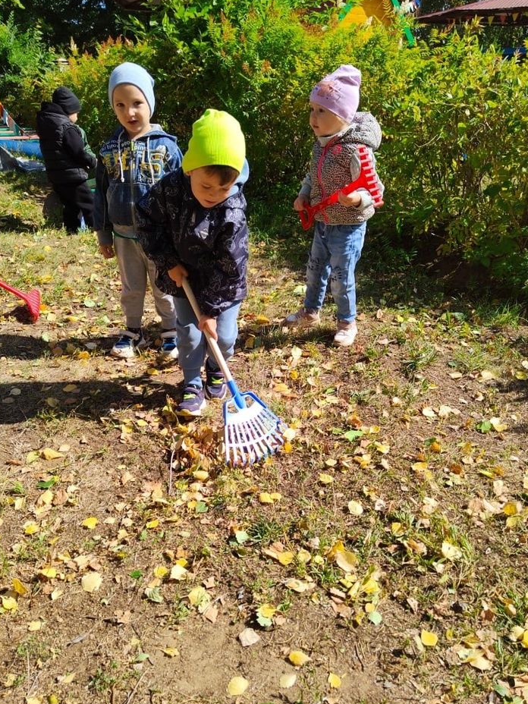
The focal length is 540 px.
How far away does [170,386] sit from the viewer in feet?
12.1

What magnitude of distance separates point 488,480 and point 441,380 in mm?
969

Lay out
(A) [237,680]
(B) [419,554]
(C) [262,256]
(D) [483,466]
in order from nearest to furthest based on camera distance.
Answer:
(A) [237,680] < (B) [419,554] < (D) [483,466] < (C) [262,256]

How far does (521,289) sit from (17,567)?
4105mm

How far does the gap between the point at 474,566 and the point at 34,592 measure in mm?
1950

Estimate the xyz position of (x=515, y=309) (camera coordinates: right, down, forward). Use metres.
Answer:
(2.02, -0.34, 4.39)

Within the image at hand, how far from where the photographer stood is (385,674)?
79.6 inches

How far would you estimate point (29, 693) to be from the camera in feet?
6.42

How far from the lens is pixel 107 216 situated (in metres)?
3.55

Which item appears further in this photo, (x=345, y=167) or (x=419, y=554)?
(x=345, y=167)

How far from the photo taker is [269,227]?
21.1 feet

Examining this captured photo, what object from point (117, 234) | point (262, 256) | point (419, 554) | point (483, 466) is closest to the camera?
point (419, 554)

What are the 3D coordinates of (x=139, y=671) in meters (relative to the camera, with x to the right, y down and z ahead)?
(-0.47, 1.21, 2.03)

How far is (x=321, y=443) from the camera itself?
3.17 metres

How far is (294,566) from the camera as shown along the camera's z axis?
2.44 meters

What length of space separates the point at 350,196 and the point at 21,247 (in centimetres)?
436

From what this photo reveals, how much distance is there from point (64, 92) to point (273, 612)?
606 cm

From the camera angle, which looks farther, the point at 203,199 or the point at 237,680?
the point at 203,199

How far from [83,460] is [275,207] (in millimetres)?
4667

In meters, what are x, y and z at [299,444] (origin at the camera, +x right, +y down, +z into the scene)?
(0.21, 0.54, 3.16)

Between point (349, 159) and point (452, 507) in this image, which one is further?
point (349, 159)

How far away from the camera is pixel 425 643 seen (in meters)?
2.11

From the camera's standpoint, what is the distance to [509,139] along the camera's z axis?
4.41 metres
